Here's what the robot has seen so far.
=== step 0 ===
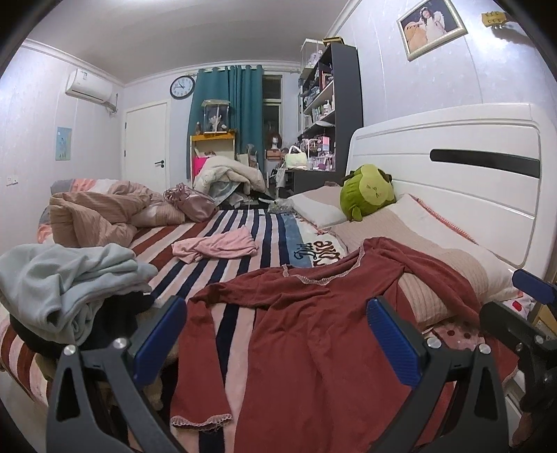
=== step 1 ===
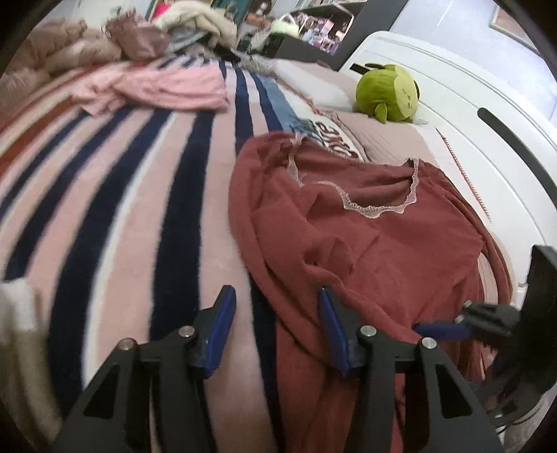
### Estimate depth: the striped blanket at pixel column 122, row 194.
14.7 cm

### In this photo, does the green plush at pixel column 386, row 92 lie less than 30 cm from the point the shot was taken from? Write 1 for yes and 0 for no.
0

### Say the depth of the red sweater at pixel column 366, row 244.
20.1 cm

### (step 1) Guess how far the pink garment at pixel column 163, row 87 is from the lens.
25.5 cm

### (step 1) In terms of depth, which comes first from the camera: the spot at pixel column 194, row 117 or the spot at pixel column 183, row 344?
the spot at pixel column 183, row 344

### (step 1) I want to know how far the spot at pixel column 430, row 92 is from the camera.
55.9 cm

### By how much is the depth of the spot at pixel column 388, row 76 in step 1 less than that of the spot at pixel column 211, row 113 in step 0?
209.0 cm

